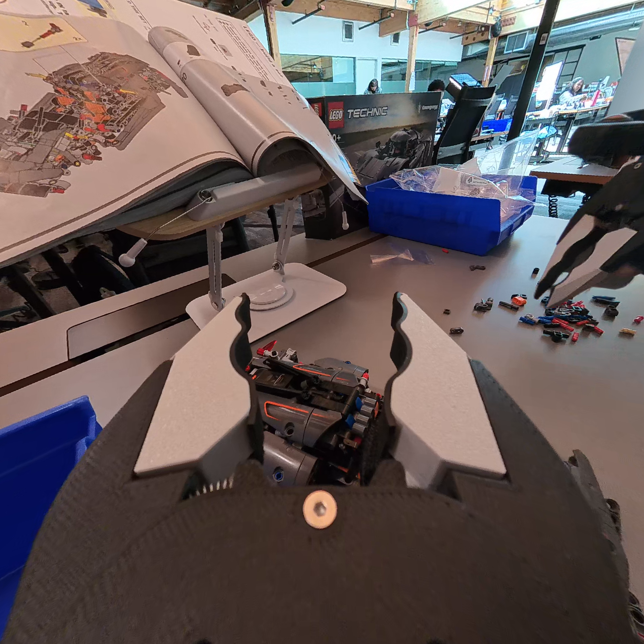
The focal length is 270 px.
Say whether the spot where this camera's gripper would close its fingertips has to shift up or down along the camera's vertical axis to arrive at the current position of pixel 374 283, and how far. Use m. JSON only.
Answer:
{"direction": "up", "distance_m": 0.050}

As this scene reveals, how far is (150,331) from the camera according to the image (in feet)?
1.316

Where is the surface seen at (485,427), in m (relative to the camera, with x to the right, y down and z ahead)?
(0.041, 0.026, 0.068)

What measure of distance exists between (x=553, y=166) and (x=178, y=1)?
1.952 metres

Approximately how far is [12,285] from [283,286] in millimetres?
1830

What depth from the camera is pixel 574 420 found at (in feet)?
0.781

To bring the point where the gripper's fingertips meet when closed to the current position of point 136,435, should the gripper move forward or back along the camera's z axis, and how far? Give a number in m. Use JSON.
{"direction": "back", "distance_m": 0.086}

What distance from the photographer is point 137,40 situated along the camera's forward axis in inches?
10.75

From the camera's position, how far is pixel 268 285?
45.6 cm

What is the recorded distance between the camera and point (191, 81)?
0.933 ft

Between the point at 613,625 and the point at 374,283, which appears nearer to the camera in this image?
the point at 613,625

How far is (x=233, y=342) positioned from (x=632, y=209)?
0.388 m

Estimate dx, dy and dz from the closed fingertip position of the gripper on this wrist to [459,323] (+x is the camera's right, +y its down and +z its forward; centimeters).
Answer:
(18.1, 1.7, 20.5)

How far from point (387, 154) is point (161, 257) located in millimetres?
1006

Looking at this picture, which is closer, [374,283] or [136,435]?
[136,435]

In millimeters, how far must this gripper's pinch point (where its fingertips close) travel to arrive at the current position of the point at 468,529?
119

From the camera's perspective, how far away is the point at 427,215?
1.765 feet

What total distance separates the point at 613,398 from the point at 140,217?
0.454 meters

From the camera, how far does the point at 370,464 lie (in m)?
0.190

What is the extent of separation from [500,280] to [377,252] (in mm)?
227

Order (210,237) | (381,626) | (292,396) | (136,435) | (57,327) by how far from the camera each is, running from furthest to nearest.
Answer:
(57,327) > (210,237) > (292,396) > (136,435) > (381,626)

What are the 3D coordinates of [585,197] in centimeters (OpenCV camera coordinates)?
(169.1, -79.9, 173.2)

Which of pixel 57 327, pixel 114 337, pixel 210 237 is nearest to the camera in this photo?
pixel 210 237

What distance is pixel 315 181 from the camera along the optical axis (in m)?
0.384

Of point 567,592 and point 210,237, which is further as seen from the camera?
point 210,237

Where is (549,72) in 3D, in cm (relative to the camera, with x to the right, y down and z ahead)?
(410.8, -451.4, 488.5)

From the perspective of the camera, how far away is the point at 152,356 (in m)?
0.348
